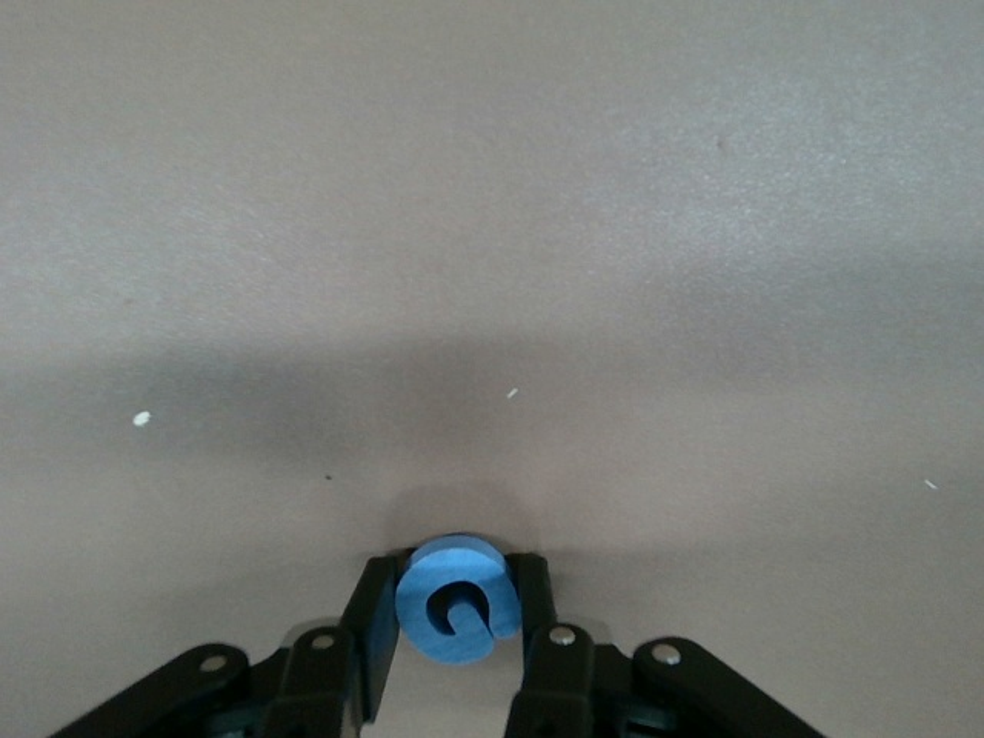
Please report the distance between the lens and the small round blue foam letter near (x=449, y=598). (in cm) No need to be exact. 15 centimeters
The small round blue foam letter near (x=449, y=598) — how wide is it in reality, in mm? 30 millimeters
